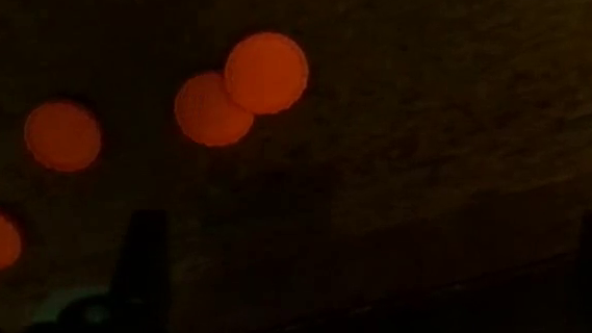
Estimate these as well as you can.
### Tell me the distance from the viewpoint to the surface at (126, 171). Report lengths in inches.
12.5 in

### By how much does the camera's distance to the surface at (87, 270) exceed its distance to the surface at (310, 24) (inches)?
2.6 in

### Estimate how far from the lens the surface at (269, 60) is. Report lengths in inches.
11.3 in

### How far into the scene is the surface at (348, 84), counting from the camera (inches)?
11.7 in

